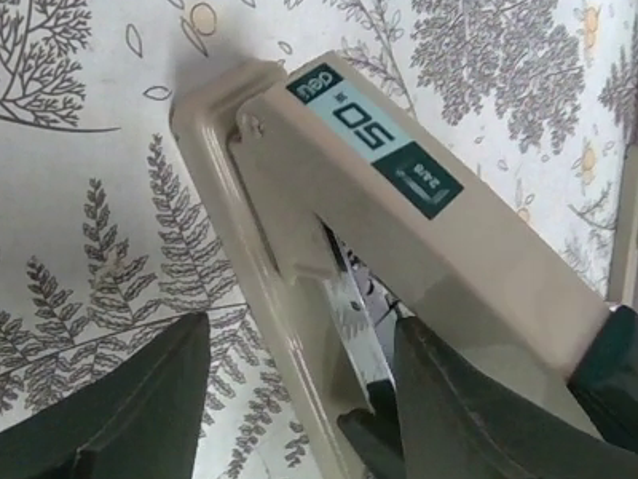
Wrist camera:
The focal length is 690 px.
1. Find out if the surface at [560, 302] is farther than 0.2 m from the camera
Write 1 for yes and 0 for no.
0
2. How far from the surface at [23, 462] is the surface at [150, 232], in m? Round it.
My estimate is 0.09 m.
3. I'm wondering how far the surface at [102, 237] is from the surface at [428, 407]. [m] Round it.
I get 0.08 m.
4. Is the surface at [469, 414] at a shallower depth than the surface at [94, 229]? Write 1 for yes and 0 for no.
1
